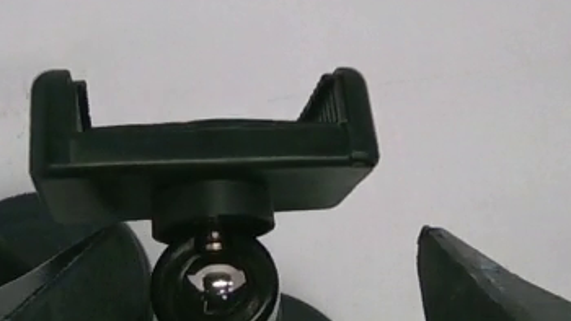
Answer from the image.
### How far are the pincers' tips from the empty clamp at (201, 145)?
roughly 0.033 m

